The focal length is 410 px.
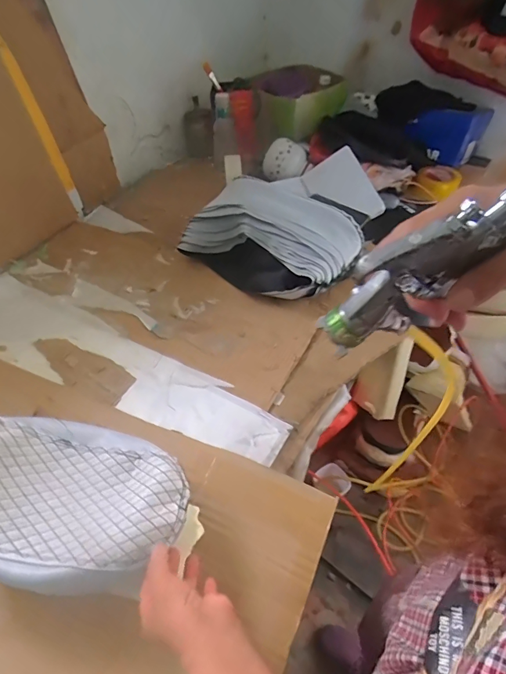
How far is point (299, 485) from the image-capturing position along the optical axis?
59.1 centimetres

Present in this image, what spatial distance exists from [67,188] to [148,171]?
267mm

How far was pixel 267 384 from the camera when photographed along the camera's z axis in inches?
27.71

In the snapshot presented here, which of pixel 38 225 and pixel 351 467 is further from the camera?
pixel 351 467

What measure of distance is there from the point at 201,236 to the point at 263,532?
0.587 meters

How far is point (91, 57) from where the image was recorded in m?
0.960

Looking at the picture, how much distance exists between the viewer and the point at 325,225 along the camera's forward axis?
2.505 ft

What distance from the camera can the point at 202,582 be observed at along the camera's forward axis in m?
0.464

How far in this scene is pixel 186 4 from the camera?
1207 millimetres

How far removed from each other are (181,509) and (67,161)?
0.855 metres

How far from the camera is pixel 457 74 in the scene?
3.506 feet

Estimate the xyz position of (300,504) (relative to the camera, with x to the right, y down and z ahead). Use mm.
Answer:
(66, 233, 567)

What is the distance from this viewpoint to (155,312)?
2.709 feet

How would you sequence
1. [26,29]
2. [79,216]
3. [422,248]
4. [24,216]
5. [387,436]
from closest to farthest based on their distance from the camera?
[422,248] < [26,29] < [24,216] < [79,216] < [387,436]

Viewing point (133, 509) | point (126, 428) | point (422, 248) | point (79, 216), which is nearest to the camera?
point (422, 248)

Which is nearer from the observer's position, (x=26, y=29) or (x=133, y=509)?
(x=133, y=509)

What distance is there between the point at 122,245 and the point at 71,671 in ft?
2.571

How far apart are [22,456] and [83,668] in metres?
0.254

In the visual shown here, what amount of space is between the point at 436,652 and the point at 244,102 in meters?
1.173

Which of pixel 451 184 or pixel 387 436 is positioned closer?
pixel 451 184

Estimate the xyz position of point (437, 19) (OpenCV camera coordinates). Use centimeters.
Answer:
(49.2, -84.8, 109.0)

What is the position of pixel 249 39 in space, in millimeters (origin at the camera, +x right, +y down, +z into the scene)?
(-12, -924, 1268)

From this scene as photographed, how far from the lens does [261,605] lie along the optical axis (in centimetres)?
50.9
